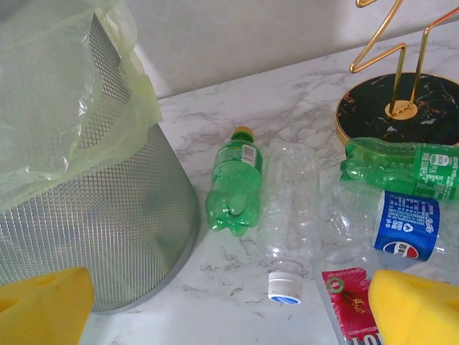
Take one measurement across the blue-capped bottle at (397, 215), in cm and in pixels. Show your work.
Real size ≈ 5.2 cm
Endpoints: (390, 252), (402, 194)
Size in the image = √((402 − 390)² + (252 − 194)²) = 59 px
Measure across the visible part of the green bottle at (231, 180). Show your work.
Real size ≈ 5.7 cm
Endpoints: (212, 180), (260, 182)
Size in the image = √((260 − 212)² + (182 − 180)²) = 48 px
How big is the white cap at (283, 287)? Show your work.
Real size ≈ 2.9 cm
Endpoints: (268, 286), (302, 289)
Size in the image = √((302 − 268)² + (289 − 286)²) = 34 px
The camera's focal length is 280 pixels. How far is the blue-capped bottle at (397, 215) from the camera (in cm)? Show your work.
Distance from the camera = focal length × real size / size in the image = 280 × 5.2 / 59 = 24.7 cm
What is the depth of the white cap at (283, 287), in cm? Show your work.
Distance from the camera = focal length × real size / size in the image = 280 × 2.9 / 34 = 23.9 cm
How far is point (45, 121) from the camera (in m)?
0.14
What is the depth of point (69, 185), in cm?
19.0
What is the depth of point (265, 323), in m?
0.27
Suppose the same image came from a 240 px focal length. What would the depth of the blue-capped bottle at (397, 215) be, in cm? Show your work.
Distance from the camera = focal length × real size / size in the image = 240 × 5.2 / 59 = 21.2 cm
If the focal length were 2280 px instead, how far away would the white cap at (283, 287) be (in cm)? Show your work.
Distance from the camera = focal length × real size / size in the image = 2280 × 2.9 / 34 = 194.5 cm
